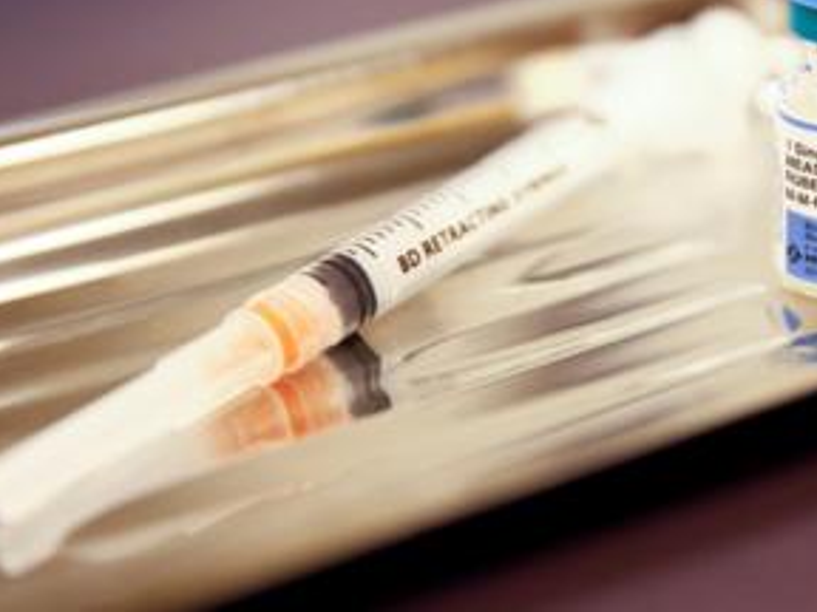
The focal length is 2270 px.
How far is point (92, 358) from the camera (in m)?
0.287
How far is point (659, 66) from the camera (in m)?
0.330
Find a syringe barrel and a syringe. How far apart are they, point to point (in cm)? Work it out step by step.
Syringe barrel: pixel (460, 219), depth: about 29.3 cm
Syringe: pixel (401, 250), depth: about 28.6 cm
Gap in the image plane: about 0.8 cm
Depth gap = 29.3 - 28.6 = 0.7 cm
Straight-line distance = sqrt(gap in the image plane^2 + depth gap^2) = sqrt(0.8^2 + 0.7^2) = 1.1 cm
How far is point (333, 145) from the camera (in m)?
0.331
